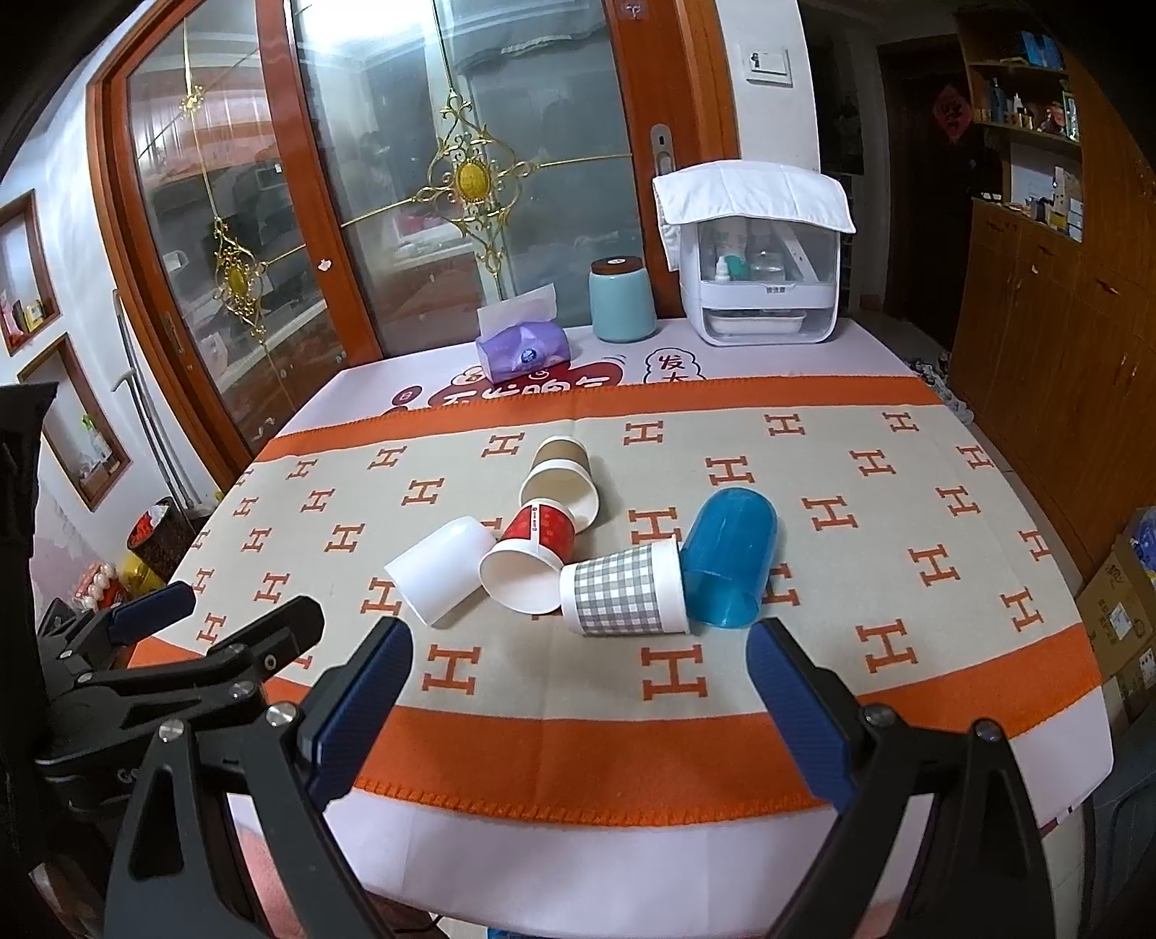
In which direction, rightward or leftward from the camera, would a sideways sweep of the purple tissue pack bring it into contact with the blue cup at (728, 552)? Rightward.
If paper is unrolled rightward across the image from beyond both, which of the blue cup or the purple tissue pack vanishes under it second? The blue cup.
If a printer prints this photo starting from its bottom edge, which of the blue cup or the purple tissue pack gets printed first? The blue cup.
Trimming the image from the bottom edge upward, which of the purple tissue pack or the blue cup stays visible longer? The purple tissue pack.
